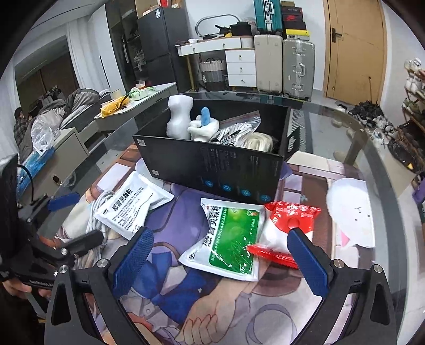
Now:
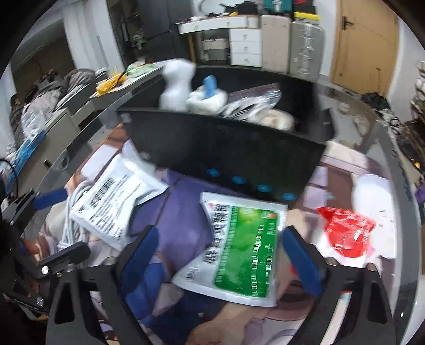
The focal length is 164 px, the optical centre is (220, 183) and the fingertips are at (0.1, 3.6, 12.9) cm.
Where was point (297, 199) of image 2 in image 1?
[272, 199]
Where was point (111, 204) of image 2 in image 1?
[130, 208]
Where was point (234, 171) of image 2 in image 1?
[224, 181]
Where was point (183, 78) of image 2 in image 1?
[184, 110]
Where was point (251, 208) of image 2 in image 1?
[238, 208]
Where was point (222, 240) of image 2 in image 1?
[215, 229]
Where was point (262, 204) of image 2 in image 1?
[246, 205]
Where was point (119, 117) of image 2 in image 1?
[134, 141]
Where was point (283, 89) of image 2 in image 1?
[263, 115]
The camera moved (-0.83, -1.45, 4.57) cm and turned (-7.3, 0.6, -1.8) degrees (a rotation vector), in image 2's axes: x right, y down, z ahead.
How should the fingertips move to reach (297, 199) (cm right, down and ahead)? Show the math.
Match in image 1: (272, 199)
Lens distortion: too large to triangulate
Depth ≈ 11.6 cm
Right of the camera ≈ 5.9 cm
Down from the camera ≈ 1.2 cm
Offset = (right, down, depth) - fingertips = (5.9, 1.2, 11.6) - (0.1, 3.6, 12.9) = (5.8, -2.4, -1.3) cm
Would closing now pinch that exact spot? no
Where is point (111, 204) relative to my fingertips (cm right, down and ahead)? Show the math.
Match in image 1: (130, 208)
Lens distortion: large, but it mostly cancels out here
Without the rotation = (130, 208) rotated by (7.3, -0.6, 1.8) degrees = (128, 184)
Disparity in y = 184 - 204 = -20 px
Pixels from centre = 184 - 183 = 1 px
Depth = (focal length * move down - pixels from centre * move ahead) / disparity = (164 * (-1.45) - 1 * 4.57) / (-20) = (-237.8 - 4.57) / (-20) = -242.37 / (-20) = 12.1 cm
Right of the camera ≈ -9.6 cm
Down from the camera ≈ 1.9 cm
Offset = (right, down, depth) - fingertips = (-9.6, 1.9, 12.1) - (0.1, 3.6, 12.9) = (-9.7, -1.7, -0.8) cm
Would closing now pinch that exact spot? no
